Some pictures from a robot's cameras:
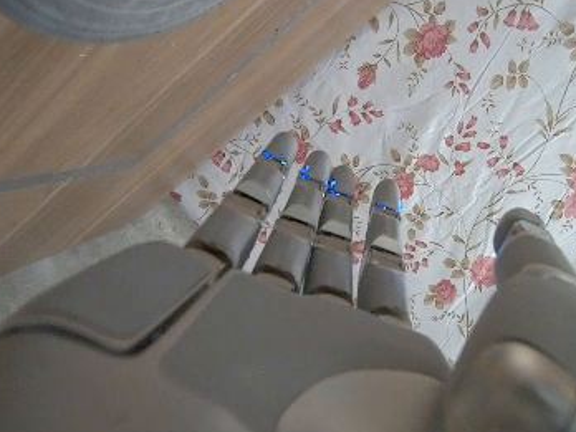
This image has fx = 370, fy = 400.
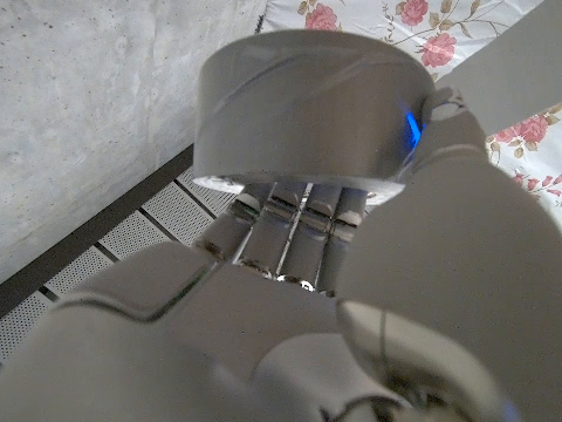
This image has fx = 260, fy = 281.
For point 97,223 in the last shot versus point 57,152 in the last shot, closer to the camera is point 57,152 in the last shot.
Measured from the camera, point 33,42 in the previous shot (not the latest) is 22.1 cm away.
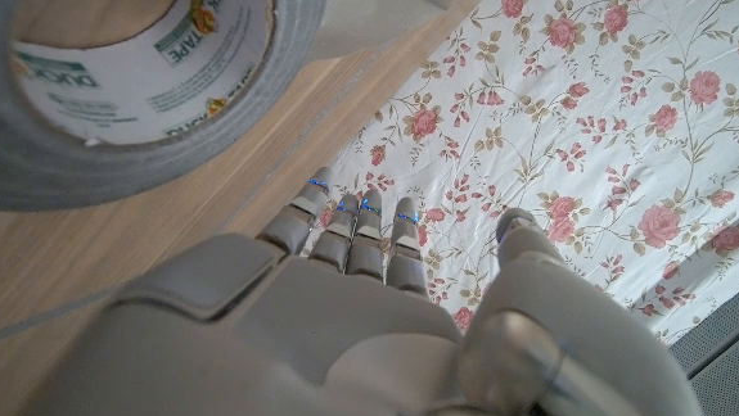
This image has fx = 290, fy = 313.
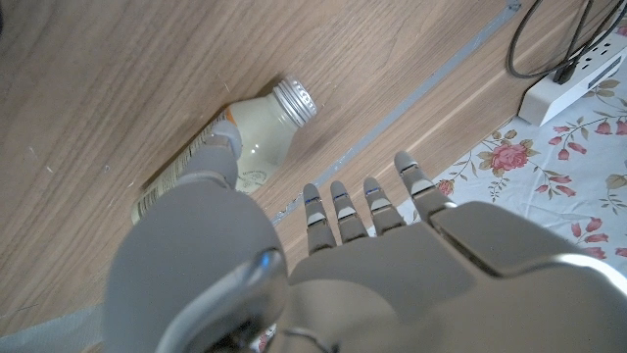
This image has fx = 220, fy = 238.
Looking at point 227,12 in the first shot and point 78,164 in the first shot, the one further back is point 78,164 in the first shot.
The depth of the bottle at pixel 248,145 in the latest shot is 17.1 cm.
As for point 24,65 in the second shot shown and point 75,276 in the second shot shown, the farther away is point 75,276 in the second shot shown.
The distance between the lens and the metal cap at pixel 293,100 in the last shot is 17.2 cm.
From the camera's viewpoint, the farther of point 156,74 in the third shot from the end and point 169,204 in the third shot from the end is point 169,204 in the third shot from the end.
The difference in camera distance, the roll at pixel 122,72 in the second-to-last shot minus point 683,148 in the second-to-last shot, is -45.5 cm.
